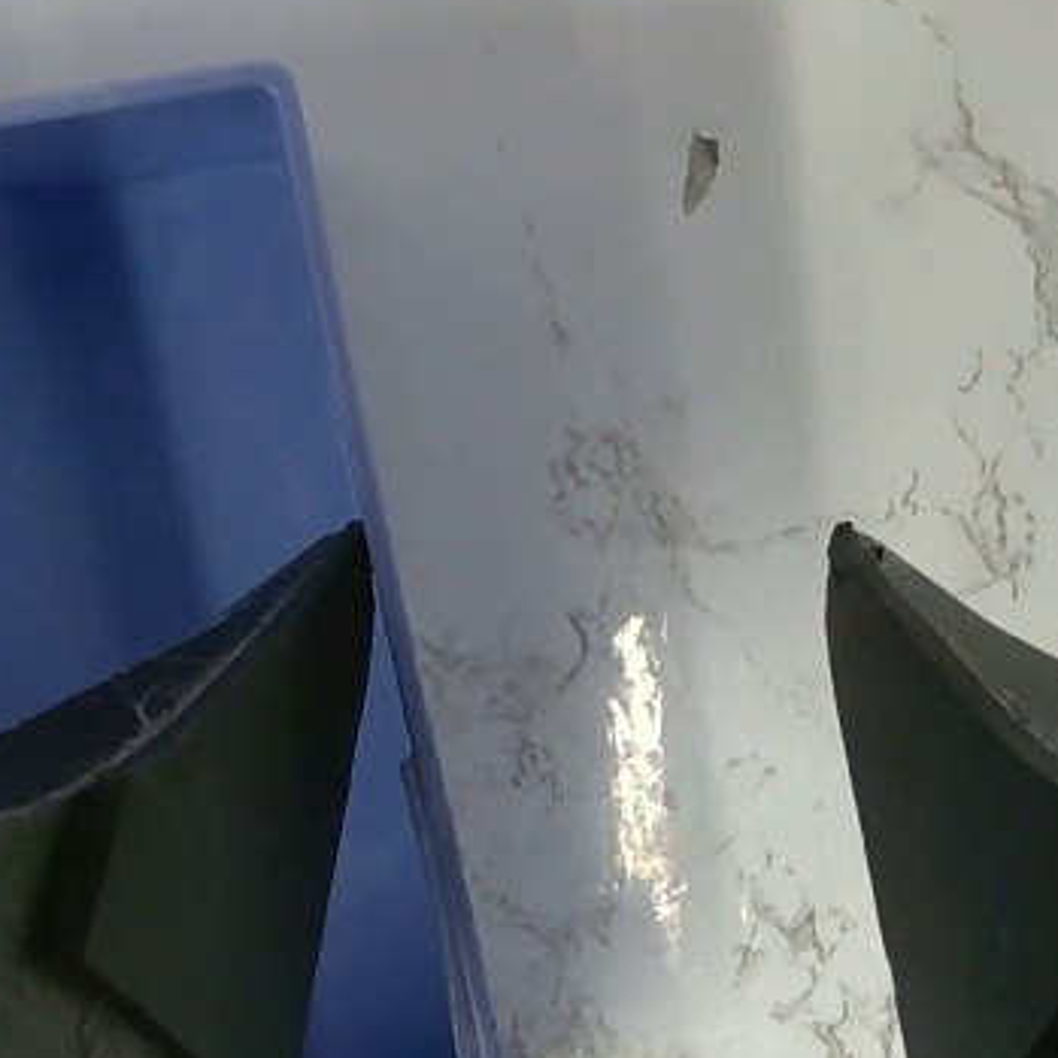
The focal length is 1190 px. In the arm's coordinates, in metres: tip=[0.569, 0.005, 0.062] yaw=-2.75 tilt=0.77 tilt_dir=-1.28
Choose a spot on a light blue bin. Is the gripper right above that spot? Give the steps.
Light blue bin: at (1, 407)
Going straight down, the gripper lands at: (573, 499)
Gap right in the image ≈ -0.086 m
Gap up in the image ≈ 0.016 m
Image right, in the arm's axes = (cos(yaw), sin(yaw)) = (cos(-2.75), sin(-2.75)) = (-0.924, -0.382)
Image up, in the arm's axes = (-sin(yaw), cos(yaw)) = (0.382, -0.924)
Move = gap right × image right + gap up × image up = -0.086 × (-0.924, -0.382) + 0.016 × (0.382, -0.924) = (0.086, 0.018) m
Goal = tip + move = (0.569, 0.005) + (0.086, 0.018) = (0.655, 0.023) m
Length of the move = √(0.086² + 0.018²) = 0.088 m
Lined up (within 0.02 m)? 0.088 ≥ 0.02, so no
